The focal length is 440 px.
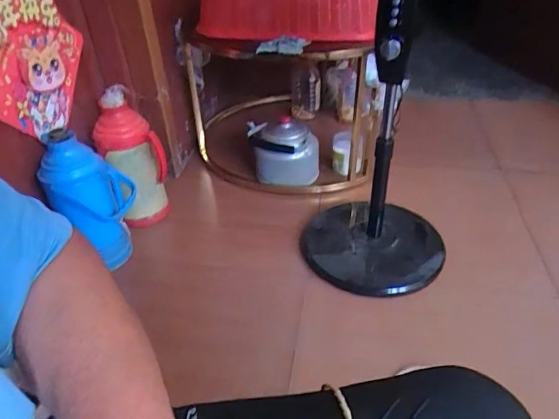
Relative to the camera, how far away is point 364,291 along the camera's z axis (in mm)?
1054

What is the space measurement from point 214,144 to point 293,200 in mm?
350

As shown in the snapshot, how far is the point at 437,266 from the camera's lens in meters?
1.154

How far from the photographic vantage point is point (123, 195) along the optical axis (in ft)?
3.575

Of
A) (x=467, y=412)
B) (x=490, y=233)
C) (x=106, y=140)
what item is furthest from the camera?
(x=490, y=233)

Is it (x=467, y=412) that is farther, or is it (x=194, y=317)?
(x=194, y=317)

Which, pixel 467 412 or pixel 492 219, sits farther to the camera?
pixel 492 219

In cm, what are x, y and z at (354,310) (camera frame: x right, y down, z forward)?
(18.1, 24.3, 105.0)

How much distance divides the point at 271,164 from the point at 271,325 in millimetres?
544

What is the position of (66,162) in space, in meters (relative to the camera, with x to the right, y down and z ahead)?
(-0.476, -0.105, 0.980)

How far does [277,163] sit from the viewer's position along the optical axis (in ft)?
4.543

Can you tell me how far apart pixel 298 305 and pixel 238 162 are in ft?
1.812

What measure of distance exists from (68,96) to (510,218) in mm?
1263

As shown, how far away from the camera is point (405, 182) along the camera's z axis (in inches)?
58.83

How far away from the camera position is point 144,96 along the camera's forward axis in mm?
1265

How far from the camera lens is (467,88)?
218.8cm

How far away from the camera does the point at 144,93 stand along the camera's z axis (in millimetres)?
1261

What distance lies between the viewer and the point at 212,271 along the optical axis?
1103 millimetres

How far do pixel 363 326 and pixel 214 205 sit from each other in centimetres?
57.2

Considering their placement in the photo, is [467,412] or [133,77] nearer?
[467,412]

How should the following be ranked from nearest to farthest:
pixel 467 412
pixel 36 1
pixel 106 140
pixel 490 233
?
pixel 467 412 < pixel 36 1 < pixel 106 140 < pixel 490 233

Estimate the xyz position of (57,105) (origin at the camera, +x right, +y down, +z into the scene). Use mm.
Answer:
(-540, -253, 1066)

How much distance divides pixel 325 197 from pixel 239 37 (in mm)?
537
